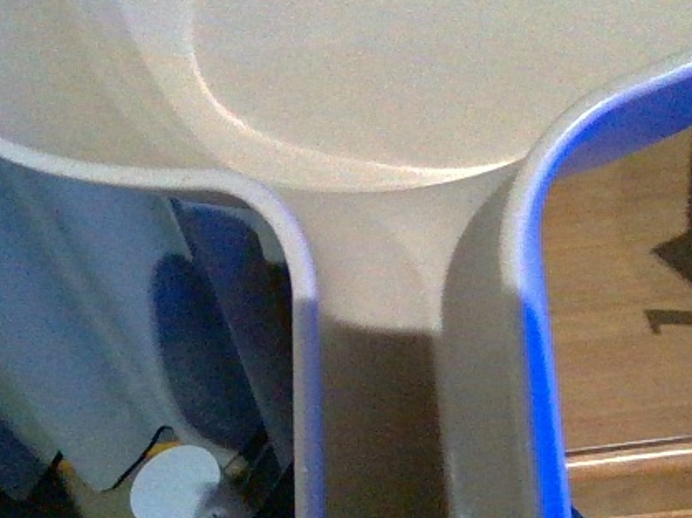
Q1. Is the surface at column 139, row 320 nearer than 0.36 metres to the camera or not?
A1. No.

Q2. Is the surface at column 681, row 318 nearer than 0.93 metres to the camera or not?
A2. Yes.

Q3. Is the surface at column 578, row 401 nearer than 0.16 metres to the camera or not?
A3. No.

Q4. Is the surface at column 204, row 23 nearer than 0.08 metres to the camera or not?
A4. No.

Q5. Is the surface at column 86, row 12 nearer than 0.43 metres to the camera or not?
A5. Yes.

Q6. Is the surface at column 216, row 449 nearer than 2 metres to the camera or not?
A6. Yes.

